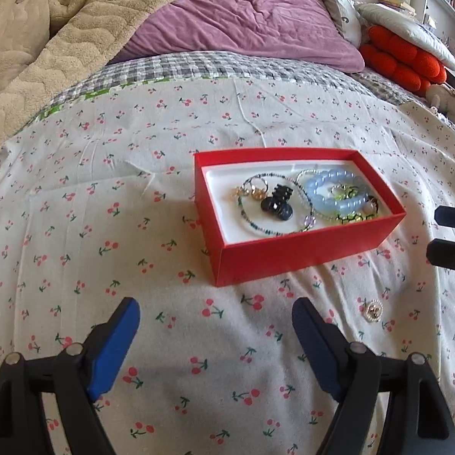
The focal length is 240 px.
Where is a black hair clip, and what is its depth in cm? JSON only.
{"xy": [278, 200], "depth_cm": 16.0}
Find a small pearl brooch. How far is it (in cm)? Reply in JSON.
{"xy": [373, 310], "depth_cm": 16.8}
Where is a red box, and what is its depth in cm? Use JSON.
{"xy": [301, 250], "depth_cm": 15.5}
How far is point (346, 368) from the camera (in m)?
0.063
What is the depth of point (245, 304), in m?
0.169
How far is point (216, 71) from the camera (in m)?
0.329
